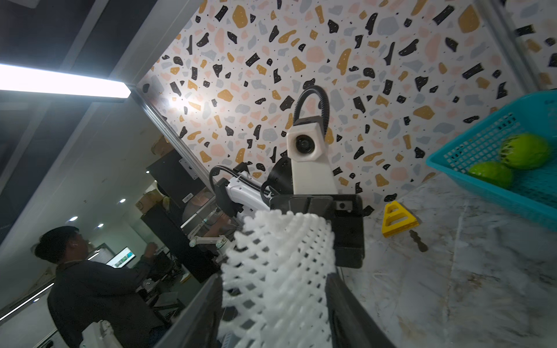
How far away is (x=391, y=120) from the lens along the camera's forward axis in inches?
26.76

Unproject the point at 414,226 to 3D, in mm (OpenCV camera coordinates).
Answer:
(380, 136, 527)

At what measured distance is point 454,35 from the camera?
586 mm

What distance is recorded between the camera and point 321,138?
190mm

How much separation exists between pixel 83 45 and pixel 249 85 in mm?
1869

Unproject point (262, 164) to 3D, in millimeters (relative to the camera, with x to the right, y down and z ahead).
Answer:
(-51, -30, 805)

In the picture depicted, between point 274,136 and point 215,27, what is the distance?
424 mm

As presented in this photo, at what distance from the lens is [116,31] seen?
6.012 feet

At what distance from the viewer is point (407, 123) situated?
26.46 inches

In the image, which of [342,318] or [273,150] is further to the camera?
[273,150]

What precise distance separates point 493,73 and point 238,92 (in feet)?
2.680

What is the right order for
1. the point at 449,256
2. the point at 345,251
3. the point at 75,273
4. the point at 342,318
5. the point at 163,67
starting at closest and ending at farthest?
1. the point at 342,318
2. the point at 345,251
3. the point at 449,256
4. the point at 163,67
5. the point at 75,273

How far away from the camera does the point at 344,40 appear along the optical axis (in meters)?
0.648

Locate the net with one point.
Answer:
[280, 271]

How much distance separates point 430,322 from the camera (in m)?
0.348

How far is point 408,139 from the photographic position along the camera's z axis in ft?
2.245

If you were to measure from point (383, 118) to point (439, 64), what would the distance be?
0.678 ft

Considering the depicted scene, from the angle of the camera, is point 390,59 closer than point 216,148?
Yes
